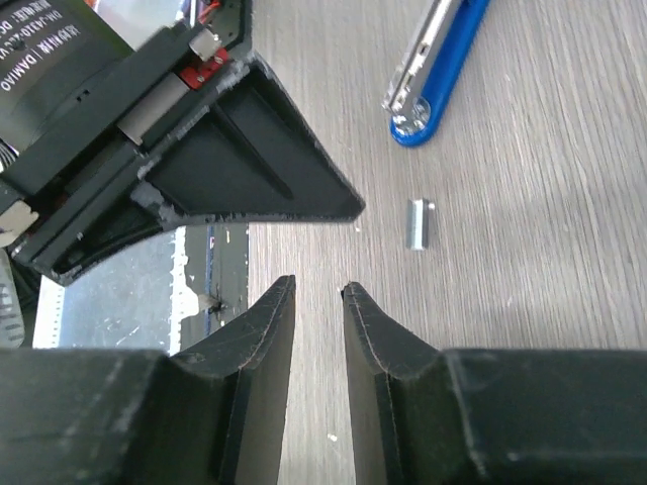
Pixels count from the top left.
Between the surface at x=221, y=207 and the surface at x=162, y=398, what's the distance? Just about 4.7 inches.
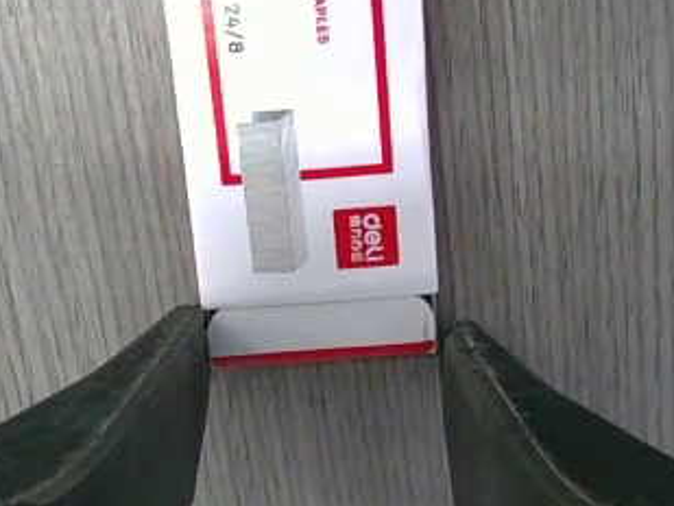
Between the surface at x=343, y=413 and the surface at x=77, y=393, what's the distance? Just about 2.5 inches.
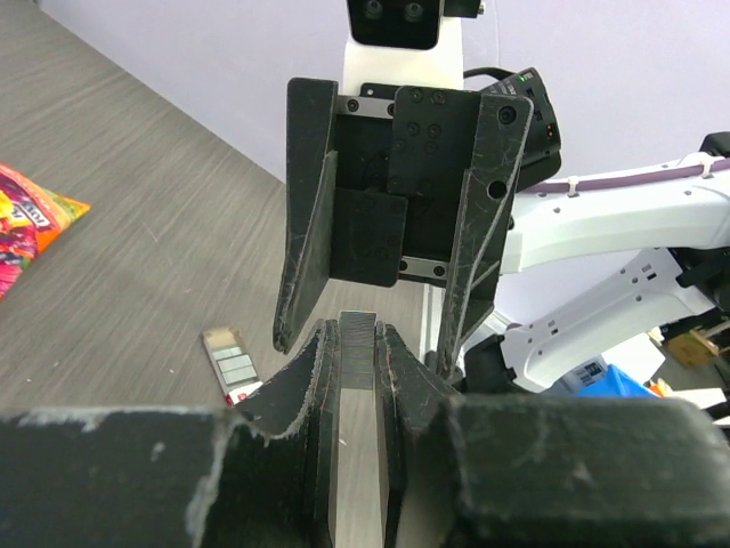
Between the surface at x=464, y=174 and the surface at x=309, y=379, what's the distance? Just about 5.1 inches.
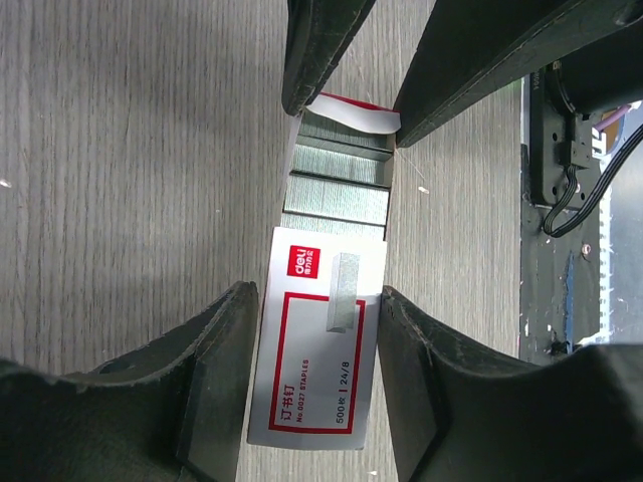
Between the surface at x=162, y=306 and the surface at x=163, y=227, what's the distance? Just about 1.2 inches.
